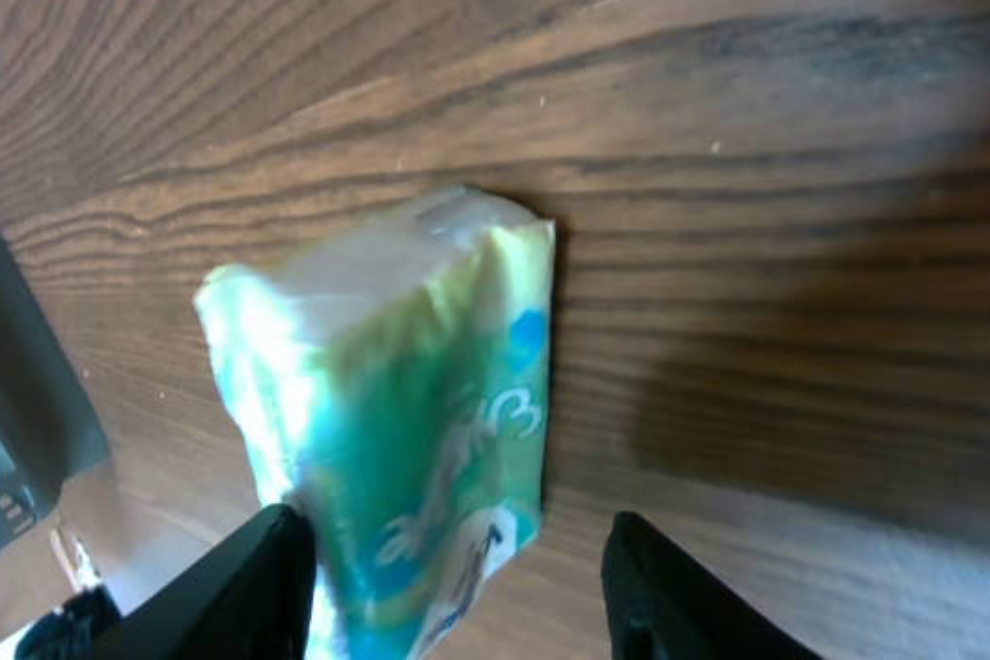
Give me the fingertip distance to the teal packet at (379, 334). -> 37 millimetres
